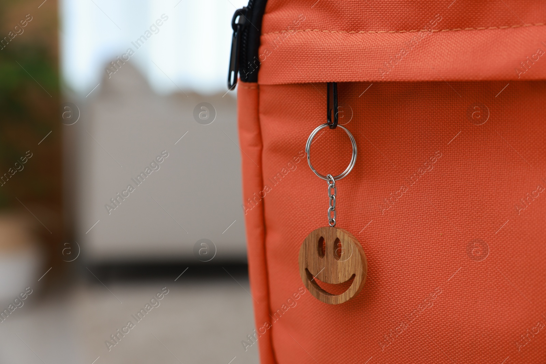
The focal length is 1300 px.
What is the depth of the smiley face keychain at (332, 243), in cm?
61.1
